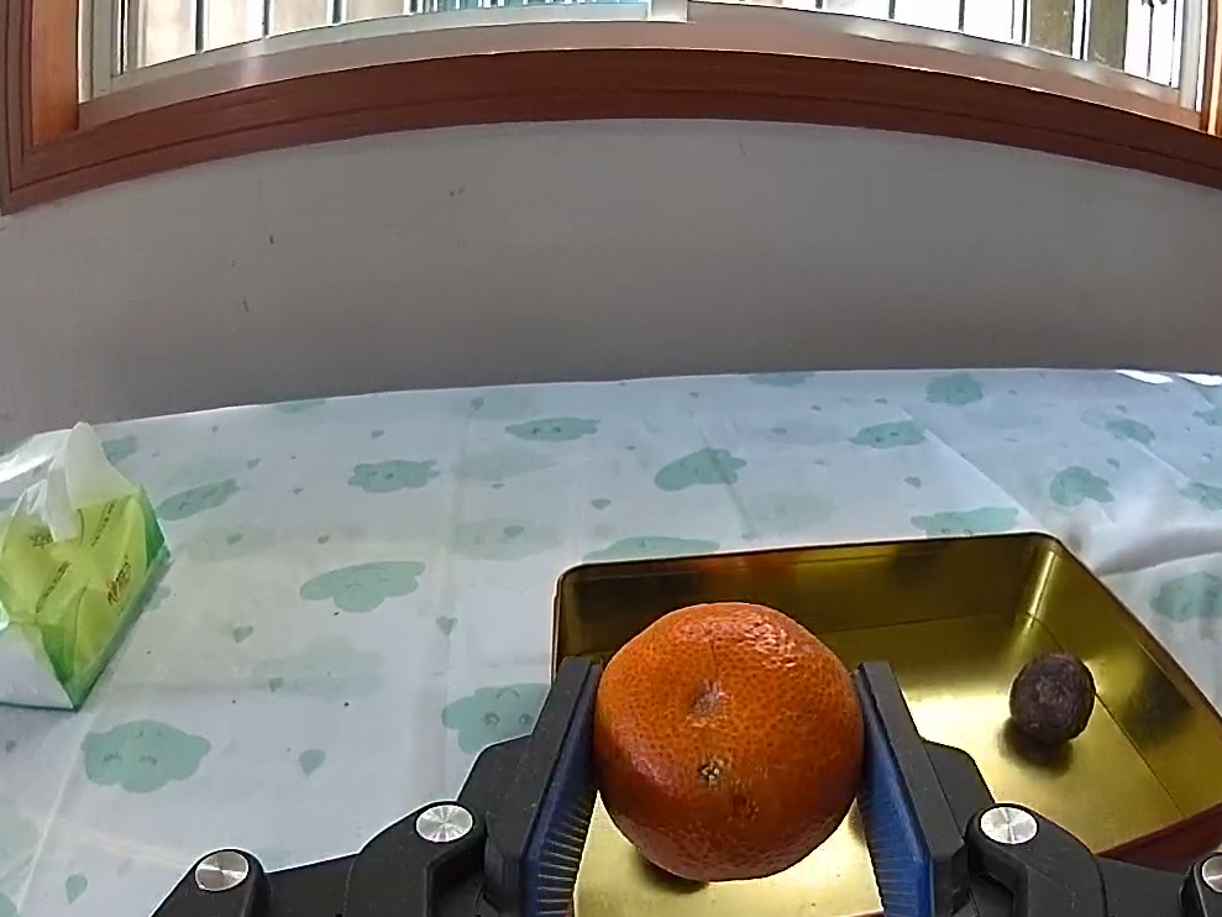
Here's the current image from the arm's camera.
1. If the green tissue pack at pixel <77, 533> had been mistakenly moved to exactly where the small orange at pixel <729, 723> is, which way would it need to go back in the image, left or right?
left
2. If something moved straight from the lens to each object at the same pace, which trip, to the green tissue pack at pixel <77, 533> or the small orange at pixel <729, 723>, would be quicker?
the small orange
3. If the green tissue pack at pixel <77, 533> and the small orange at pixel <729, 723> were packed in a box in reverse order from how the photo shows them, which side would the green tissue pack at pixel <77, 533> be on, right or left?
right
